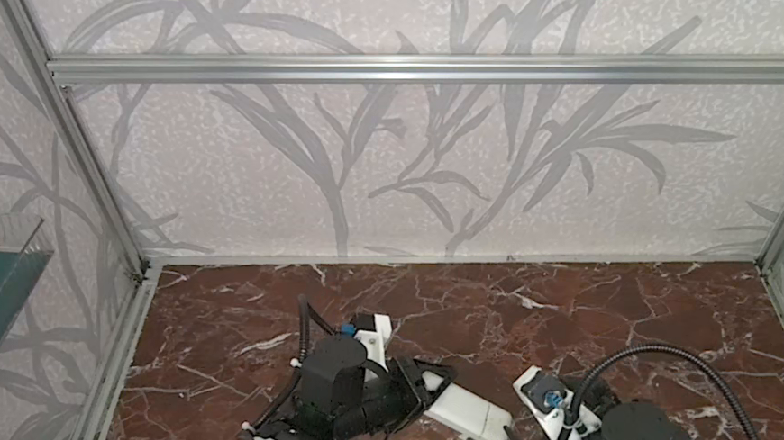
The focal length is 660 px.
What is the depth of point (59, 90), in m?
0.979
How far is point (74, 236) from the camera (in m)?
1.088
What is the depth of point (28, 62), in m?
0.937
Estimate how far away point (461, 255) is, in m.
1.288
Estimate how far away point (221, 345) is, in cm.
113.1
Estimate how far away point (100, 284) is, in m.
1.180
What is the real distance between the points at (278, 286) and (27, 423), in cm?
45.4
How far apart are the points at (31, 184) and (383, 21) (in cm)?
56.7
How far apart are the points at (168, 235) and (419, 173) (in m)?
0.491
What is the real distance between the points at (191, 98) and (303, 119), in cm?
17.2
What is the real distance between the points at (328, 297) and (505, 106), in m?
0.449
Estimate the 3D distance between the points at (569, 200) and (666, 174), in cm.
17.0
